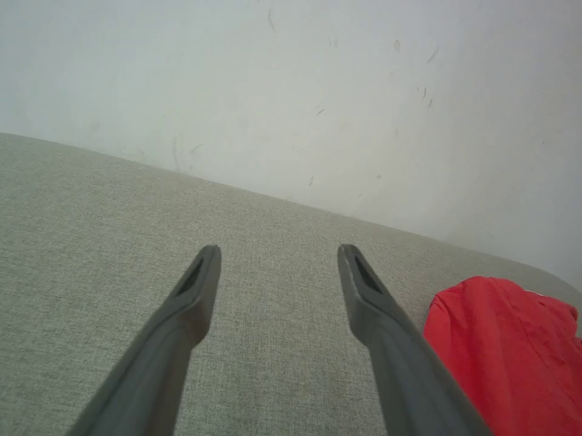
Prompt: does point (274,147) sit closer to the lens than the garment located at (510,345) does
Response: no

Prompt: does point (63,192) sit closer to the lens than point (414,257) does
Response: yes

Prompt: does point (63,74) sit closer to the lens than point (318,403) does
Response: no

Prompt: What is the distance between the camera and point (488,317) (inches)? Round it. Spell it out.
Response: nine inches

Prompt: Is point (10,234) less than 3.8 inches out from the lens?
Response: no

